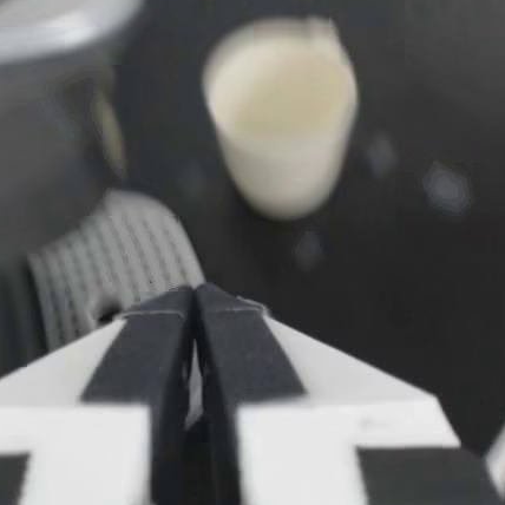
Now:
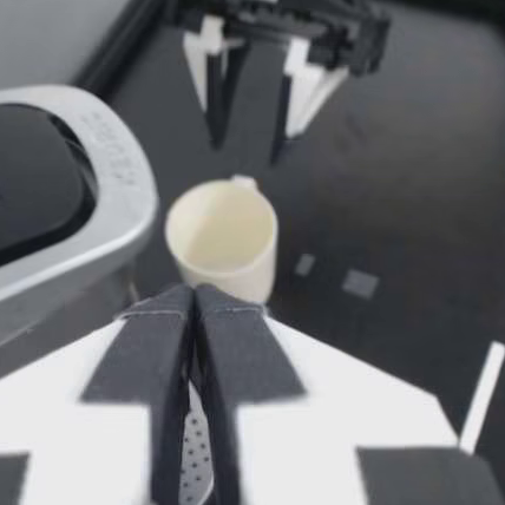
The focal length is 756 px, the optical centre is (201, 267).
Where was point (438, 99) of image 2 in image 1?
out of view
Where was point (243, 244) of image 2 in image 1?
[302, 118]
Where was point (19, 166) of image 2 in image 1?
out of view
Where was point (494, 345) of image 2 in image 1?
out of view
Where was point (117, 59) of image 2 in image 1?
out of view
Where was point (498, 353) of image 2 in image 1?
out of view
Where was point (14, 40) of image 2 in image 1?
out of view
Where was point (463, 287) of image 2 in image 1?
out of view
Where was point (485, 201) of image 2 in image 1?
out of view
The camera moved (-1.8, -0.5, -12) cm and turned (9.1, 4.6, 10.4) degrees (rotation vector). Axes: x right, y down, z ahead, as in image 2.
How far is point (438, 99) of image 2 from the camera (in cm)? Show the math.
Match in image 1: out of view, so can't triangulate
Estimated depth ≈ 63.3 cm
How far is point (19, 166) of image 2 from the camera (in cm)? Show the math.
Match in image 1: out of view, so can't triangulate
Estimated depth ≈ 28.3 cm
